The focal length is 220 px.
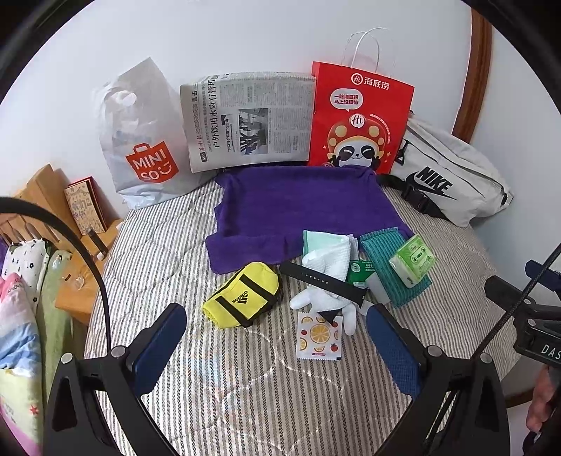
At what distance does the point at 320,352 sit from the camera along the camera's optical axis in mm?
248

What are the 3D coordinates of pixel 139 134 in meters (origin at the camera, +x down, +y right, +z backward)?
(-0.184, -0.232, -0.273)

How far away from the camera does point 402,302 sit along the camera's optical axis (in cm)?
25.4

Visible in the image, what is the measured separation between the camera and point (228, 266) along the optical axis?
331 mm

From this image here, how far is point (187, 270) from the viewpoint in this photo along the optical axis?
1.088ft

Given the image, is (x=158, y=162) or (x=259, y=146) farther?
(x=259, y=146)

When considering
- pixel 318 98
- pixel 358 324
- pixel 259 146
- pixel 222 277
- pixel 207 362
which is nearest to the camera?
pixel 207 362

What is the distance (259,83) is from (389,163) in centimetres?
36.8

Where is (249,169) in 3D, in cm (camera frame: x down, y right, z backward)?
(-16.2, -6.2, -45.2)

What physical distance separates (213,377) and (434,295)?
383 mm

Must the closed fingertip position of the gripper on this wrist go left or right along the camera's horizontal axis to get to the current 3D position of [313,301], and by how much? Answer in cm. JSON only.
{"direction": "right", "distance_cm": 4.9}

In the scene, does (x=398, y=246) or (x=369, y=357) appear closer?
(x=369, y=357)

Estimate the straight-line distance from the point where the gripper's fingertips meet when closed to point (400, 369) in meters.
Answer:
0.08

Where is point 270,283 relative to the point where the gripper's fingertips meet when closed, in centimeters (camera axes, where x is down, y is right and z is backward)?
(1.9, -0.9, -15.9)

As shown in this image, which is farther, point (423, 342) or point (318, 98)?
point (318, 98)

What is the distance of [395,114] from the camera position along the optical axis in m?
0.37

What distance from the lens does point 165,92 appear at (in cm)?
26.3

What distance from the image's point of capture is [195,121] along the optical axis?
35.6cm

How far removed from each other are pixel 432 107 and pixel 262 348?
30.62 inches

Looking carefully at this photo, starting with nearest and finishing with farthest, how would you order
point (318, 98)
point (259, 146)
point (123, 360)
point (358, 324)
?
point (123, 360), point (358, 324), point (318, 98), point (259, 146)

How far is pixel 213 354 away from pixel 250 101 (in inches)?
17.40

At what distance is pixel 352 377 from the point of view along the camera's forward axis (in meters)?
0.23

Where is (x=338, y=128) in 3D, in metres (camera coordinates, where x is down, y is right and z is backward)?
(-0.252, 0.135, -0.410)

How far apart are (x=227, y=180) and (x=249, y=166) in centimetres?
6.7

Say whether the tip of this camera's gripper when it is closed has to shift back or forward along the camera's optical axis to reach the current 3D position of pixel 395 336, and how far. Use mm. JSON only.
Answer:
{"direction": "back", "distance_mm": 53}

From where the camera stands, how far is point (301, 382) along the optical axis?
228 mm

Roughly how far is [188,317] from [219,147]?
326mm
